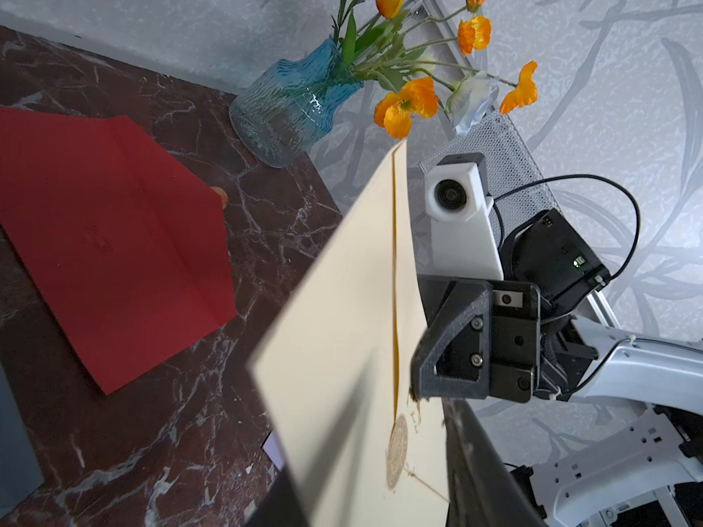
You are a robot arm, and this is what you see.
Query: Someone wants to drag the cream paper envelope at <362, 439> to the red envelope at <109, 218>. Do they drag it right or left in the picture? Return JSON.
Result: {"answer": "left"}
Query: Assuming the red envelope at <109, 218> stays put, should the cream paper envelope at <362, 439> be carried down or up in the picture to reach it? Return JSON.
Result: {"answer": "up"}
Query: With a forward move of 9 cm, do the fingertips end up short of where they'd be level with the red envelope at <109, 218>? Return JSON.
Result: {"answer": true}
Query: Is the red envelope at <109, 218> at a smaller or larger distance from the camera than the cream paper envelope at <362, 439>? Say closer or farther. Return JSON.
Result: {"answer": "farther"}
